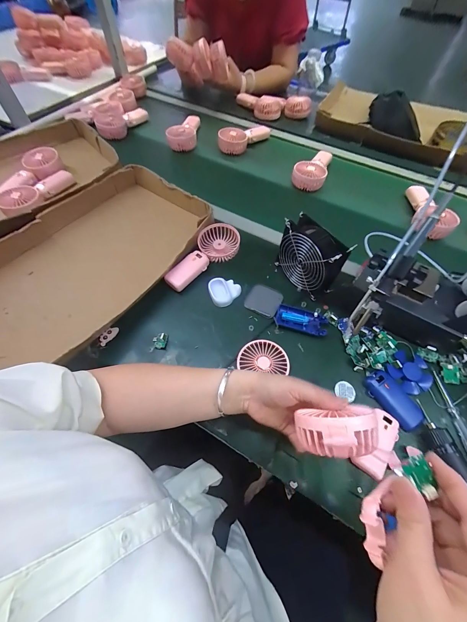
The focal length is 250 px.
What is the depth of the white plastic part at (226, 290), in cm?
51.5
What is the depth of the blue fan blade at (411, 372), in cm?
43.8
